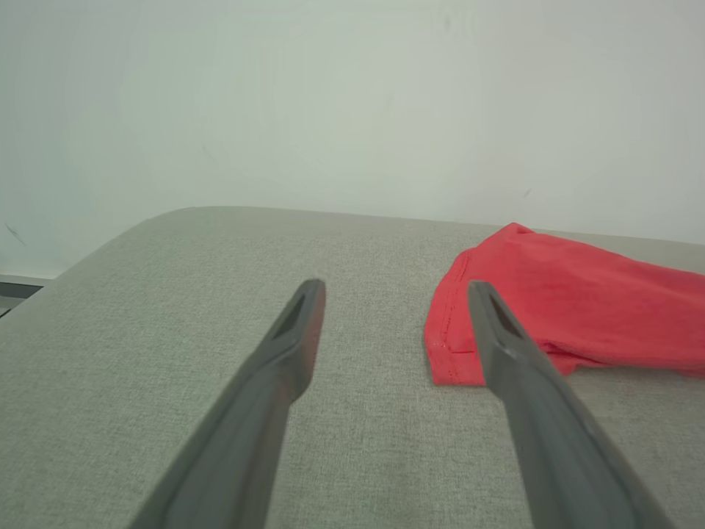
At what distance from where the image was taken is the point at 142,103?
626 mm

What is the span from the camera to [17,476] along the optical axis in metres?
0.191

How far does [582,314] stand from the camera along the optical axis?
24.5 centimetres

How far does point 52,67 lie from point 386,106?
0.556 meters

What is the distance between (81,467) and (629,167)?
78.7 cm

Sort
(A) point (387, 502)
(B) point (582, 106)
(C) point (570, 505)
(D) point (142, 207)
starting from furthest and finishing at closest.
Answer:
(D) point (142, 207), (B) point (582, 106), (A) point (387, 502), (C) point (570, 505)

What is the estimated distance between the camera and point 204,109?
2.035 ft

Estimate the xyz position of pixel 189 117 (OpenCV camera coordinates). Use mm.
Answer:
(-273, -247, 629)

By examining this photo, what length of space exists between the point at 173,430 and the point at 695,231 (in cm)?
87.1

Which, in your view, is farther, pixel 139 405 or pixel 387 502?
pixel 139 405

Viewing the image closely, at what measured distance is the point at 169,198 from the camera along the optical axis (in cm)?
70.1

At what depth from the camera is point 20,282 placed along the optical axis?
810 millimetres

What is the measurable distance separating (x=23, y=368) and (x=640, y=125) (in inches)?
32.25

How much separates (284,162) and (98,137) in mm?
334

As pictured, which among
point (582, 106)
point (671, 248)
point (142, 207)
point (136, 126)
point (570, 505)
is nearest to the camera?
point (570, 505)

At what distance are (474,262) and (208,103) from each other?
1.719 ft

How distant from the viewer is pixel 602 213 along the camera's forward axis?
2.033ft

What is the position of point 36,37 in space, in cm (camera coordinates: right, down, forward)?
(-50.9, -36.6, 59.6)

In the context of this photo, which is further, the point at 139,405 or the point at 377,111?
the point at 377,111

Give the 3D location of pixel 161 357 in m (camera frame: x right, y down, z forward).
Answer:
(-0.134, 0.065, 0.257)

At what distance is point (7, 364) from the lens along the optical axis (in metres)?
0.258

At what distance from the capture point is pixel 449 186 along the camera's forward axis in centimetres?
63.0

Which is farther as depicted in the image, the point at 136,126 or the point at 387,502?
the point at 136,126
